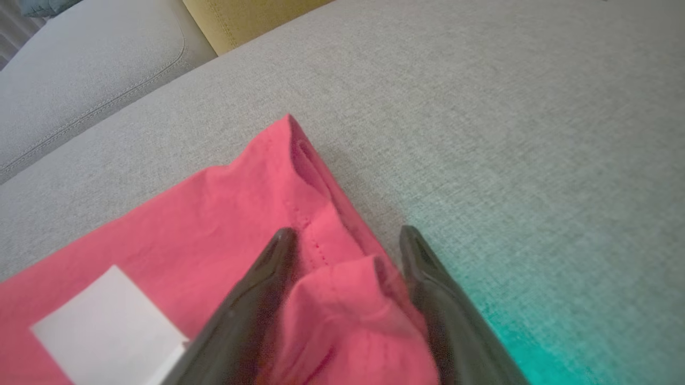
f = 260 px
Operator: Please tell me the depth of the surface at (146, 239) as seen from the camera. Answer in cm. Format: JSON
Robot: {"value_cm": 11.8}
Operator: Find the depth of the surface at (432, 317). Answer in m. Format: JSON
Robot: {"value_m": 0.075}
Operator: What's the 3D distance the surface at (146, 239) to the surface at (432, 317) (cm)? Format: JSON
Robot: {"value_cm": 12.4}
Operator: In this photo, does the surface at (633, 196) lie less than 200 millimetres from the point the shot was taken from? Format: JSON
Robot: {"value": true}
